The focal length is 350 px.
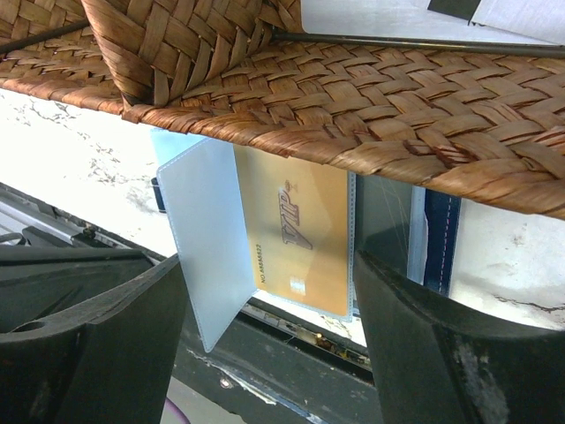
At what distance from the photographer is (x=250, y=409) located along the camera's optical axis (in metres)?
0.291

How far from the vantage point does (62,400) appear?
64mm

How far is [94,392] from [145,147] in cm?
17.1

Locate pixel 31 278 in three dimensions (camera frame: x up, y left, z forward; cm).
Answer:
(-2.9, 11.3, 15.2)

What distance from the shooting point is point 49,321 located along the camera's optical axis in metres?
0.077

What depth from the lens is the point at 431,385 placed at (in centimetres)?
7.2

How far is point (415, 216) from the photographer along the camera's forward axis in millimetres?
134

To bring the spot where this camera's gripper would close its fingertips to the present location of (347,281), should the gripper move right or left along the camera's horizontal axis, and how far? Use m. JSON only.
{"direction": "right", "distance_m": 0.035}

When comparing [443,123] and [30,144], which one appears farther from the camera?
[30,144]

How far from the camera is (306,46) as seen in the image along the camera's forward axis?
0.131m

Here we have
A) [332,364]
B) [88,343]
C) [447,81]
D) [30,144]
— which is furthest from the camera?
[30,144]

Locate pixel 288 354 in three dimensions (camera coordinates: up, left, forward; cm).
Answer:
(-9.6, -0.2, 23.6)

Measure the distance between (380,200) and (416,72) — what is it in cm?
4.9

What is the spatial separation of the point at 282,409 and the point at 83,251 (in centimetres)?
18.6

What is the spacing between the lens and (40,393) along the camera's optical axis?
0.059 meters

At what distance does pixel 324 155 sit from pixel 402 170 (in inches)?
0.59

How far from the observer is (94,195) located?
277mm

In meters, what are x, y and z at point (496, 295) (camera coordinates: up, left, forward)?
(-0.033, -0.087, 0.140)

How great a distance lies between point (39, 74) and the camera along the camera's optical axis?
0.415 ft

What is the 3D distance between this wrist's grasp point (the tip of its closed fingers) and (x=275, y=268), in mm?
26

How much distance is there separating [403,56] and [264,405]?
10.56 inches

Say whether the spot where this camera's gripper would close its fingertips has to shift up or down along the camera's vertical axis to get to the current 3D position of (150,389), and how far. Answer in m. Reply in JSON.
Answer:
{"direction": "down", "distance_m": 0.034}

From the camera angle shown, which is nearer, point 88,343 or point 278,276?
point 88,343

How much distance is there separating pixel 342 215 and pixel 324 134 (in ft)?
0.232

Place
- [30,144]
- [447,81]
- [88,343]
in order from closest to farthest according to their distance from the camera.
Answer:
[88,343], [447,81], [30,144]

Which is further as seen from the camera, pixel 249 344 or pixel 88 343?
pixel 249 344

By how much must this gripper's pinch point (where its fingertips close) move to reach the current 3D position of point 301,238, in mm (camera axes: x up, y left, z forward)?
(8, -13, 6)
